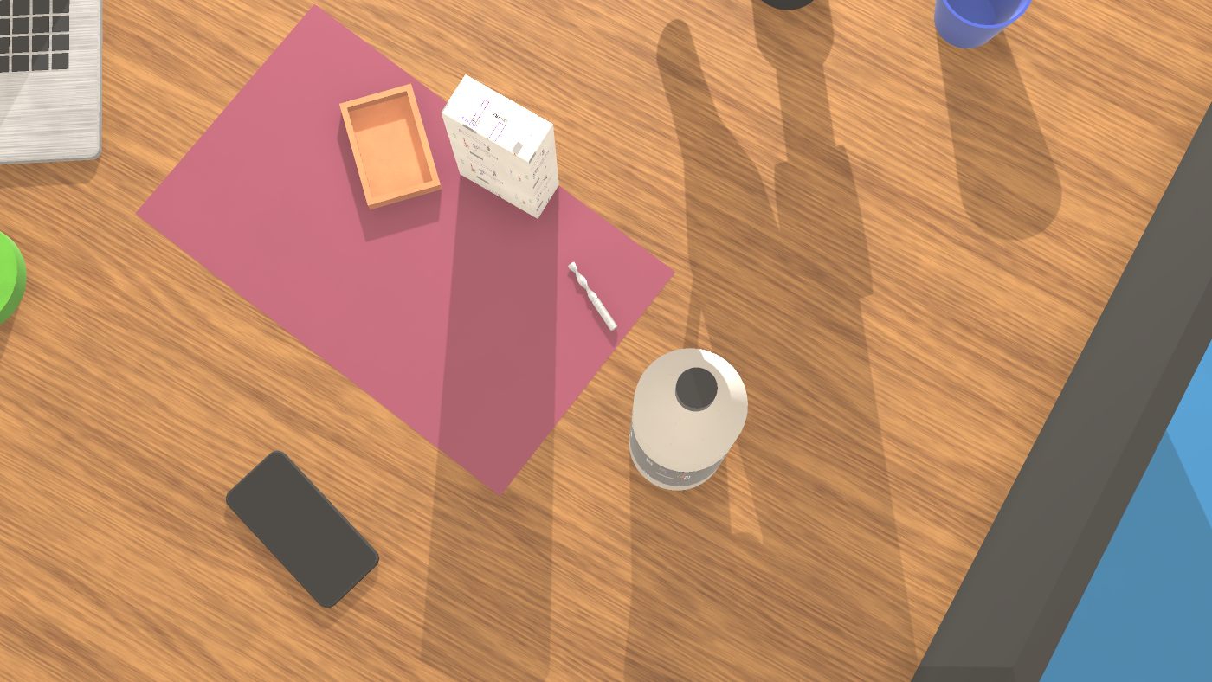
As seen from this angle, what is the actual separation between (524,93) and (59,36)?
0.448 meters

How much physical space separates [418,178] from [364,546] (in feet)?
1.142

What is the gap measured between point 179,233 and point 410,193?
222mm

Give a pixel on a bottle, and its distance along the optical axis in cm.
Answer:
[686, 417], 114.8 cm

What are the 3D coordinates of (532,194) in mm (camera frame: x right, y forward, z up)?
(-65, 1388, 131)

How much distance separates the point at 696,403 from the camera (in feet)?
3.673

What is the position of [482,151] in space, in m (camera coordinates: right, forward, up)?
(-0.107, 1.348, 0.164)

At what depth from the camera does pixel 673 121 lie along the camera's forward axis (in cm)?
148.6

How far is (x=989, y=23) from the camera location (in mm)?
1501

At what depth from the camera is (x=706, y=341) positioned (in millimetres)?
1445

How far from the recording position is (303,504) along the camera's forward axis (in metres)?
1.408

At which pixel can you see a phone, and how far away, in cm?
[302,529], 140.3 cm

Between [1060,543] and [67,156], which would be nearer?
[1060,543]

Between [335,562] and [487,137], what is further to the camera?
[335,562]

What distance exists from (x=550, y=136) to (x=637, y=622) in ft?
1.443

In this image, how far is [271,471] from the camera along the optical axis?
4.637ft

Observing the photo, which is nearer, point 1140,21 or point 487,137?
point 487,137

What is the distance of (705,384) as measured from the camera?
1.122 meters

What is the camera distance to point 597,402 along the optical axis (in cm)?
143.4
